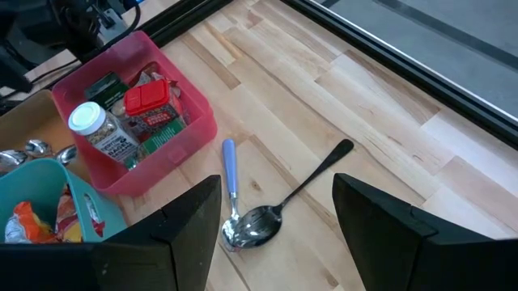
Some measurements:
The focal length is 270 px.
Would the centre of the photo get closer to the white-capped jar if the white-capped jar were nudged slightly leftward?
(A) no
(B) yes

A

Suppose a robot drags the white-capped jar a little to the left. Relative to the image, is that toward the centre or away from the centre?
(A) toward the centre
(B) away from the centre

B

